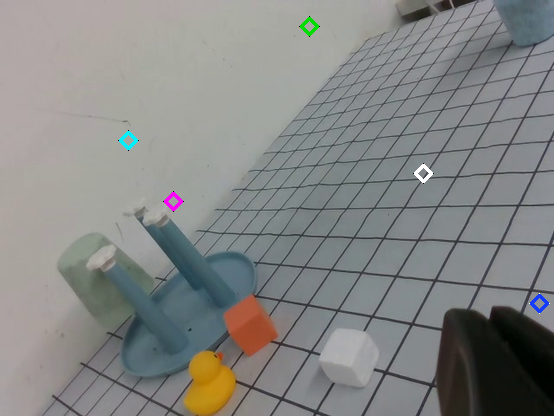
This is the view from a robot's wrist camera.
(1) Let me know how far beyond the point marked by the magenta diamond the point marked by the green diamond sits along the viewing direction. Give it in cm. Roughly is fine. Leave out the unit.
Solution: 23
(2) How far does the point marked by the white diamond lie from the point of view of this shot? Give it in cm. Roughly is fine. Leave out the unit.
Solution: 62
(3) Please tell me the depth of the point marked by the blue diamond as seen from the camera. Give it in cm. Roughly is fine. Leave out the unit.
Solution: 39
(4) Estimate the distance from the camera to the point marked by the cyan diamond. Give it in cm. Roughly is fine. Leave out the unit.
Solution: 74
